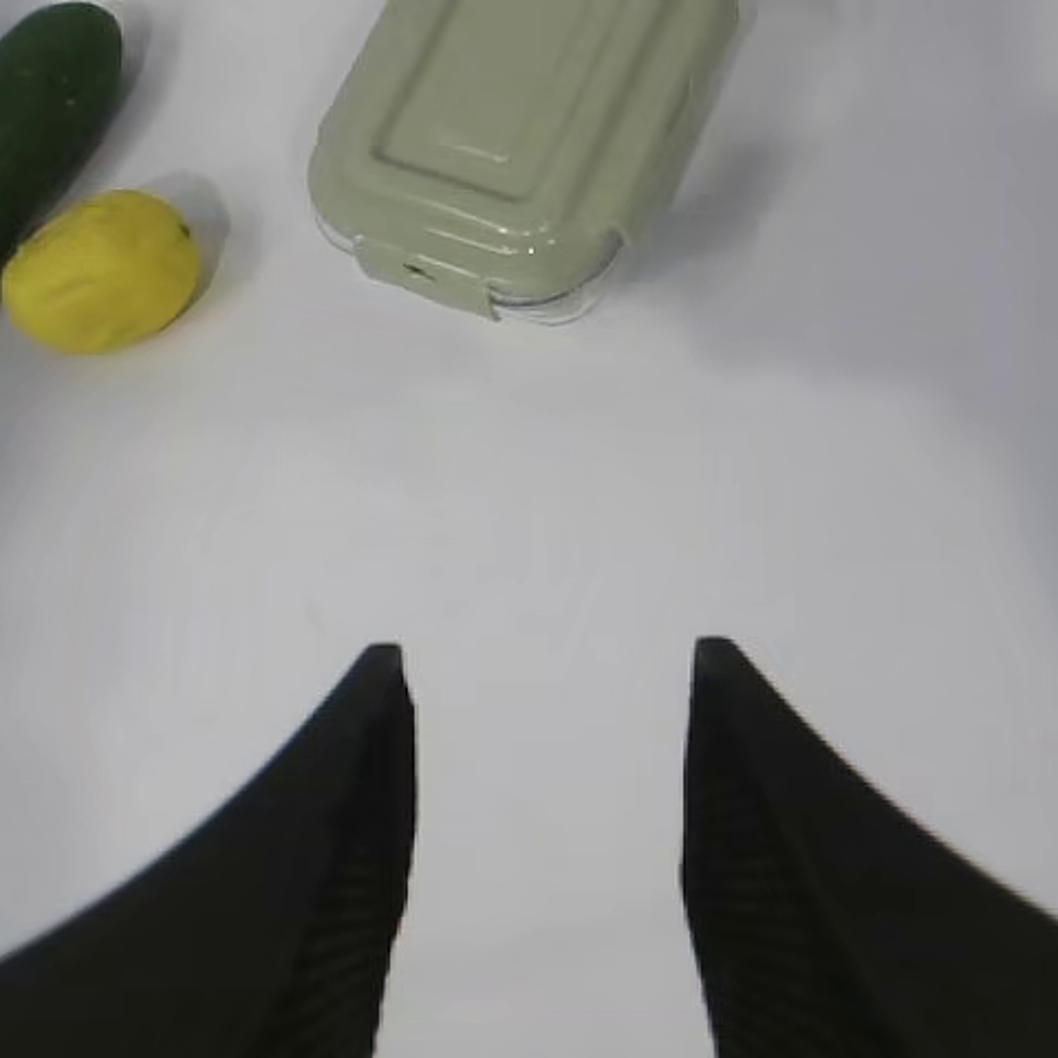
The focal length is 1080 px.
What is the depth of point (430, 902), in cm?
32.2
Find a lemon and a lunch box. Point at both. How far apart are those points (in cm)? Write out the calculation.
Lemon: pixel (109, 274), depth ≈ 36.1 cm
Lunch box: pixel (505, 142), depth ≈ 32.1 cm
Offset across the image ≈ 13.7 cm
Depth offset = 36.1 − 32.1 = 4.0 cm
Distance = √(offset across the image² + depth offset²) = √(13.7² + 4.0²) = 14.3 cm
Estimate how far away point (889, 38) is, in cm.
36.8
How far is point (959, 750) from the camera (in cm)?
30.3
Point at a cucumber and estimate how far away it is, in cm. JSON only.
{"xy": [25, 120], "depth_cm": 39.4}
